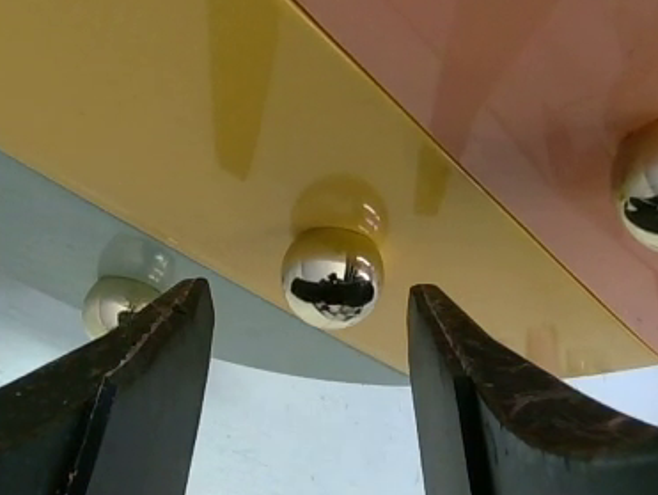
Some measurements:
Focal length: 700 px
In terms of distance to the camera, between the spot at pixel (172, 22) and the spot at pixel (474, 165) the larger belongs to the spot at pixel (474, 165).
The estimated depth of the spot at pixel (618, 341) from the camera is 7.5 inches.
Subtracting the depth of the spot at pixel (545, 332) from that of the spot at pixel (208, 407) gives 4.0 inches.
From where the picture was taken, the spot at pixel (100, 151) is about 5.5 inches away.
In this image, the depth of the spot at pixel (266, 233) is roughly 6.2 inches.
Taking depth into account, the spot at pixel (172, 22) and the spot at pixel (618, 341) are 5.8 inches apart.
